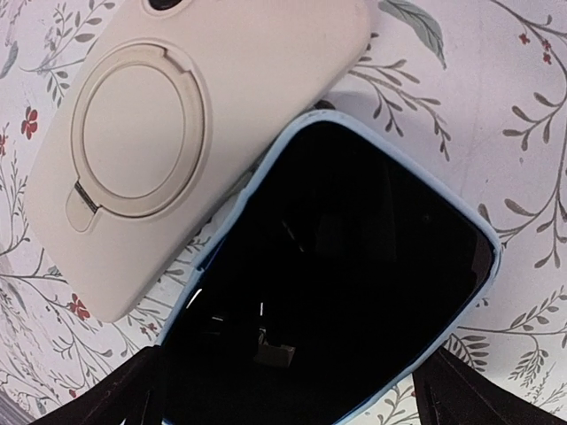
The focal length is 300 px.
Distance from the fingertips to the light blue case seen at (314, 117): 3.1 inches.
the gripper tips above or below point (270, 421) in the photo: Above.
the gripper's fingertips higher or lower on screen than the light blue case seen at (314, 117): Lower.
